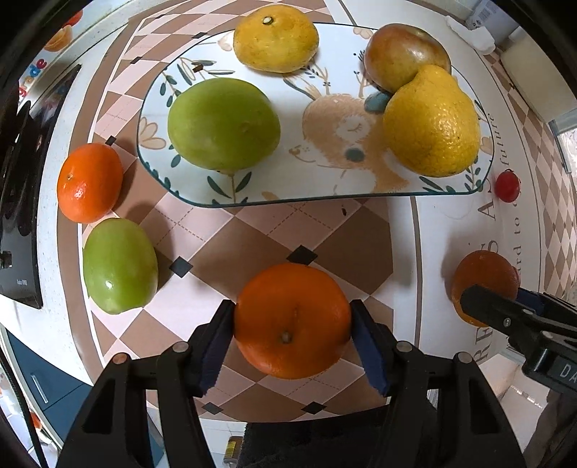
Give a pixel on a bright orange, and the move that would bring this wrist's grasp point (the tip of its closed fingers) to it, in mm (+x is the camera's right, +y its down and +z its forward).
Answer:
(293,320), offset (1, -3, -41)

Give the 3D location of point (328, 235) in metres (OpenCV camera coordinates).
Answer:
(0.024, -0.006, 0.138)

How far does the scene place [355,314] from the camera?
100 millimetres

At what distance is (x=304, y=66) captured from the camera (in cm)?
13.0

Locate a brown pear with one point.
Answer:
(405, 54)

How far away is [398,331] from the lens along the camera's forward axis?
0.454 ft

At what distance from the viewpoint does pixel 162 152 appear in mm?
117

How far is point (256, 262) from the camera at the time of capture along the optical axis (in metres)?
0.138

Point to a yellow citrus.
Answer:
(276, 37)

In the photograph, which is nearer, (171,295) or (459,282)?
(459,282)

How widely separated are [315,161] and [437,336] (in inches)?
6.40

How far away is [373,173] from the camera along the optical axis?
122 mm

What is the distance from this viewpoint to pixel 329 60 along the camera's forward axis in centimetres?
13.0

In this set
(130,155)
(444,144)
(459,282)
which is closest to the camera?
(444,144)

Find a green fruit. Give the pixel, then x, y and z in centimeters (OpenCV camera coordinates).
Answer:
(119, 265), at (-9.4, 1.1, 9.4)

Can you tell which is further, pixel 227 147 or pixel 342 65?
pixel 342 65

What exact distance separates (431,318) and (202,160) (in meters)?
0.185

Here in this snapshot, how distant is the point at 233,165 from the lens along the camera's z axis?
10.3 cm

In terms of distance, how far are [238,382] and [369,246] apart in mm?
135

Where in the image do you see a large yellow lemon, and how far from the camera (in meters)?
(431,122), 0.078 meters

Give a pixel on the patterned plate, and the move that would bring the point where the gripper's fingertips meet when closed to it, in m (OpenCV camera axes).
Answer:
(325, 180), offset (0.020, -0.071, -0.011)

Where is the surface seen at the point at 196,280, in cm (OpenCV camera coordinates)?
(-6.3, 2.4, 13.8)

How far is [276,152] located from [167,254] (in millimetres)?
101
